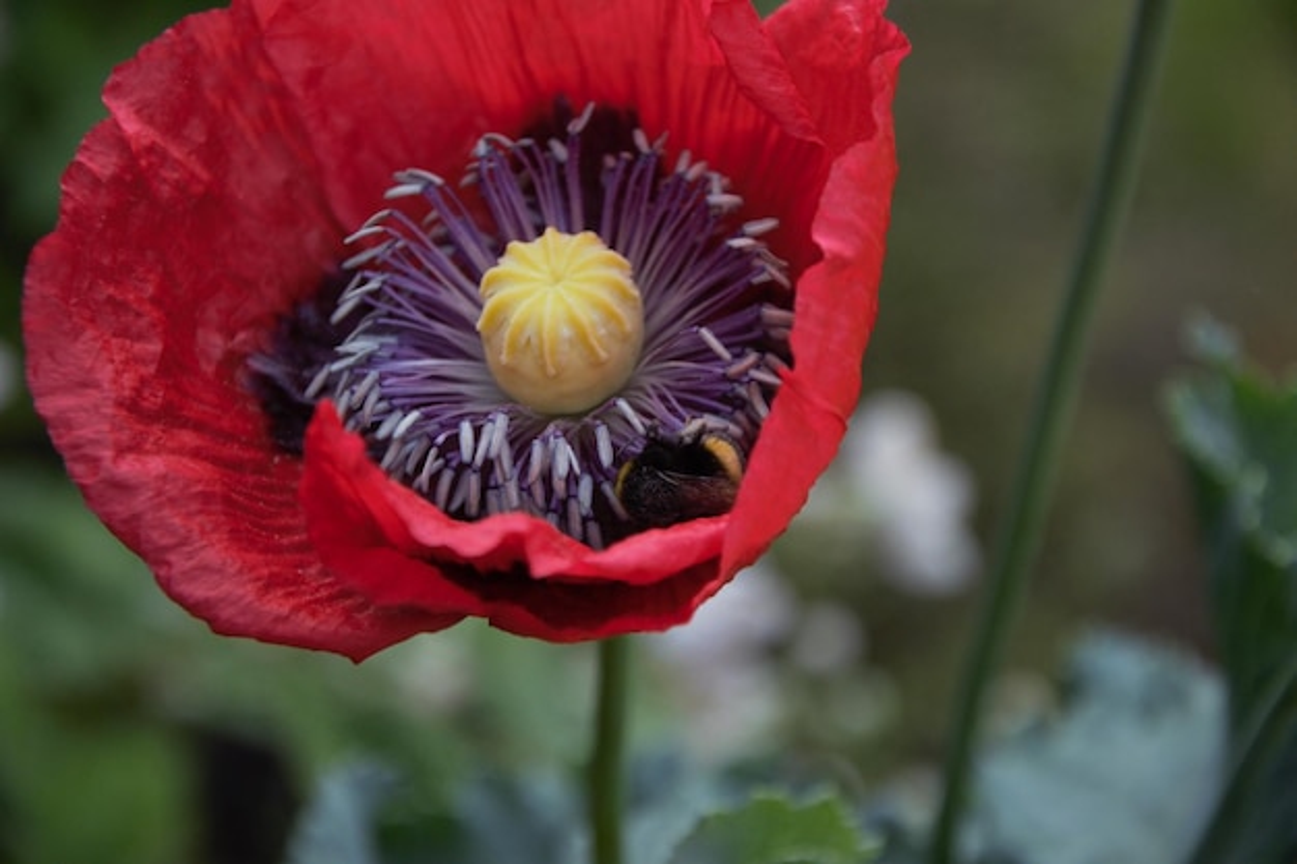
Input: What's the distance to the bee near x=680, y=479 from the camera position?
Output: It's about 283 millimetres away.
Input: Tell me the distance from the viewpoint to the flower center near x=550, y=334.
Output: Somewhere near 296 millimetres.
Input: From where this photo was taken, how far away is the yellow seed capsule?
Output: Maybe 294 millimetres.
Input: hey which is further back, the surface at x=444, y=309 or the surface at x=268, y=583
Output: The surface at x=444, y=309, it's more distant.
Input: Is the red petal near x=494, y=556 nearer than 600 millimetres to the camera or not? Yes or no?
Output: yes
